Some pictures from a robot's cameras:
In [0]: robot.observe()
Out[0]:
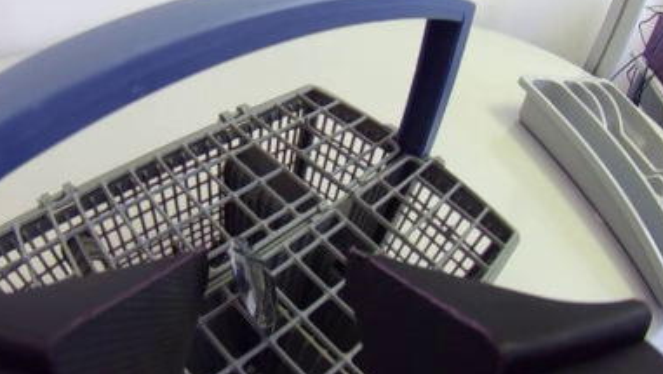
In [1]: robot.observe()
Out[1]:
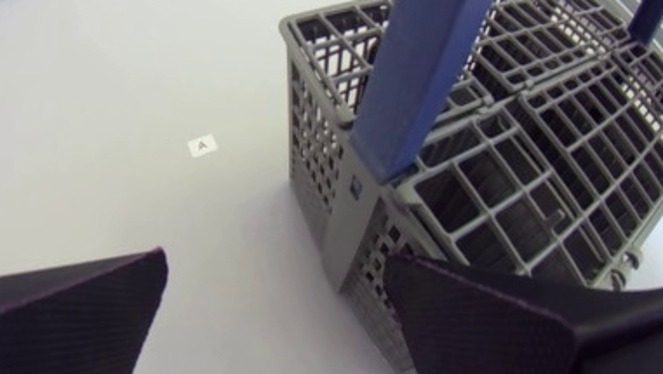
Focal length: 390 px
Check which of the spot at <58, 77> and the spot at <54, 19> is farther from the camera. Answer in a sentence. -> The more distant is the spot at <54, 19>.
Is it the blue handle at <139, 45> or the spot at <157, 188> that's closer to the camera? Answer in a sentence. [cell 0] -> The closer one is the blue handle at <139, 45>.
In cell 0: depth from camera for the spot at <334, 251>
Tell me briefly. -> 15.1 centimetres or so.
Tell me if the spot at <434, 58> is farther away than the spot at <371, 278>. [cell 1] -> no
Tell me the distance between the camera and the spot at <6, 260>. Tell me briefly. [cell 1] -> Depth: 19.3 centimetres.
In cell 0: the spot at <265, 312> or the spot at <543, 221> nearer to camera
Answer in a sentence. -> The spot at <265, 312> is nearer.
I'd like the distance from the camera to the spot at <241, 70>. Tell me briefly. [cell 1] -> 29.8 centimetres from the camera.
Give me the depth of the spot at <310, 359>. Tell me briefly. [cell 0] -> Estimated at 12.7 centimetres.
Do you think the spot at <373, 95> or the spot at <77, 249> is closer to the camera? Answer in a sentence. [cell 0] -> The spot at <77, 249> is nearer.
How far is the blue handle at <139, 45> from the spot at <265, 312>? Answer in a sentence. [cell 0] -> I'd say 9.2 centimetres.
